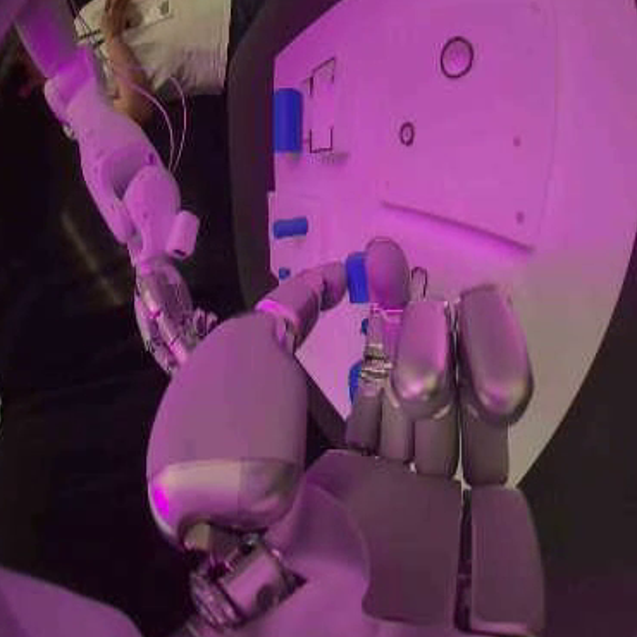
Q: What depth would a depth sensor at the camera report for the board near 508,162? (Unit: inches) Number only.
A: 3.2
Q: Determine the additional camera distance of pixel 307,255 over pixel 441,240. (Unit: inches) Number only.
A: 4.9
Q: Please tell me the depth of pixel 358,229 as seen from the camera. (Unit: inches) Number only.
A: 7.5
Q: What's the z-distance of pixel 403,142 from the camera? (Unit: inches) Number only.
A: 5.1
Q: I'd like to know which is nearer the camera: pixel 508,164 or pixel 322,219.
A: pixel 508,164
Q: If you measured straight from pixel 441,240 to pixel 358,229 with a ruler, what would you get? (Unit: inches) Number only.
A: 3.0
Q: please estimate depth for pixel 486,228
(Unit: inches) Number only.
A: 3.9
